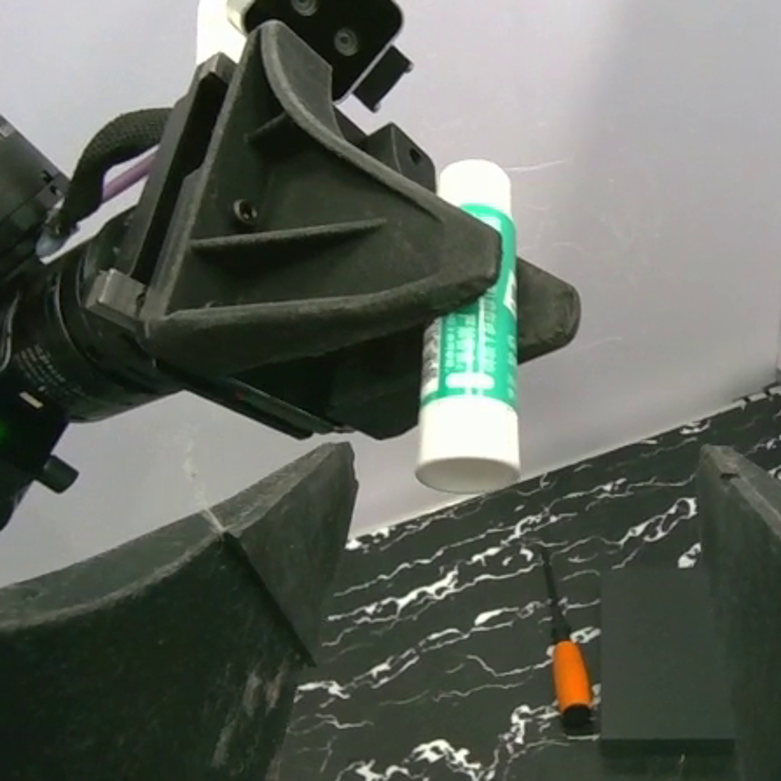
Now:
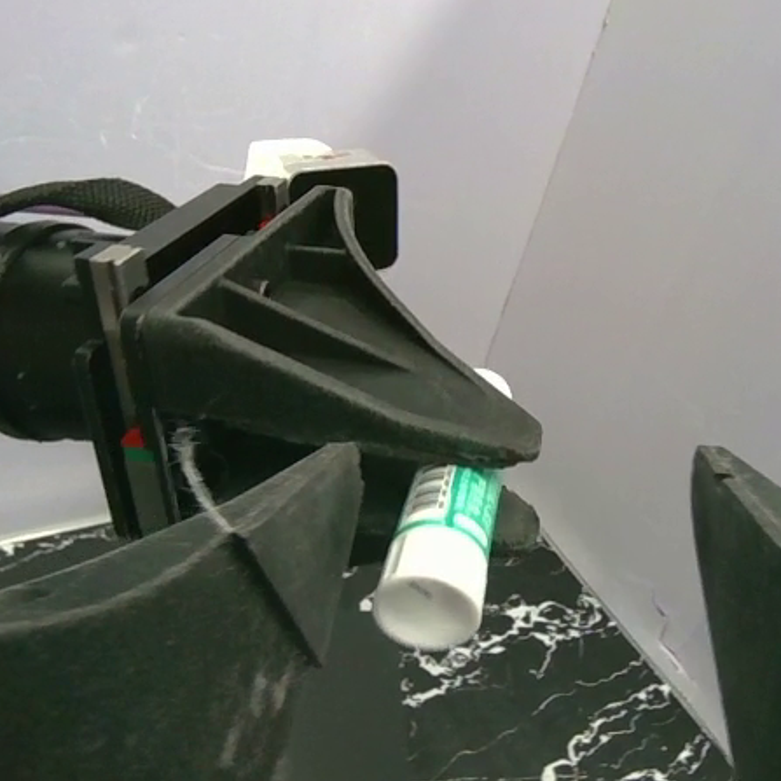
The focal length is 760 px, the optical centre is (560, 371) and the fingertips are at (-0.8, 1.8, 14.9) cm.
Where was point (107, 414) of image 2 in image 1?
[196, 386]
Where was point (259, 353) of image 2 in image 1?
[232, 315]
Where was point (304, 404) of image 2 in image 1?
[293, 332]
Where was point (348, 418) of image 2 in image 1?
[329, 324]
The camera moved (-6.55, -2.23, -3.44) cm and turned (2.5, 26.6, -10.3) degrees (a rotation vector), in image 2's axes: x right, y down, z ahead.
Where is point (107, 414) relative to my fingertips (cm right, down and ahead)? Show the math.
Match in image 1: (196, 386)
Lens distortion: small
With the camera's turn undone = (196, 386) rotated by (-2.5, -26.6, 10.3) degrees = (-415, 296)
Parallax in x = -415 − 107 = -522 px
Pixels from centre = -415 − 560 = -975 px
Depth = (focal length × move right − pixels from centre × move ahead) ÷ parallax = (760 × (-6.55) − (-975) × (-3.44)) ÷ (-522) = (-4978 − 3354) ÷ (-522) = -8332 ÷ (-522) = 16.0 cm
Right of the camera = (x − centre x) × depth ÷ focal length = (107 − 560) × 16.0 ÷ 760 = -9.5 cm
Down from the camera = (y − centre y) × depth ÷ focal length = (414 − 371) × 16.0 ÷ 760 = 0.9 cm
Offset = (right, down, depth) − fingertips = (-9.5, 0.9, 16.0) − (-0.8, 1.8, 14.9) = (-8.7, -0.9, 1.1) cm
Between the fingers? no
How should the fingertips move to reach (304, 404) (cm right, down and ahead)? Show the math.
Match in image 1: (293, 332)
Lens distortion: small
With the camera's turn undone = (293, 332) rotated by (-2.5, -26.6, 10.3) degrees = (-207, 255)
Parallax in x = -207 − 304 = -511 px
Pixels from centre = -207 − 560 = -767 px
Depth = (focal length × move right − pixels from centre × move ahead) ÷ parallax = (760 × (-6.55) − (-767) × (-3.44)) ÷ (-511) = (-4978 − 2638.48) ÷ (-511) = -7616.48 ÷ (-511) = 14.9 cm
Right of the camera = (x − centre x) × depth ÷ focal length = (304 − 560) × 14.9 ÷ 760 = -5.0 cm
Down from the camera = (y − centre y) × depth ÷ focal length = (404 − 371) × 14.9 ÷ 760 = 0.6 cm
Offset = (right, down, depth) − fingertips = (-5.0, 0.6, 14.9) − (-0.8, 1.8, 14.9) = (-4.2, -1.2, 0.0) cm
Between the fingers? maybe
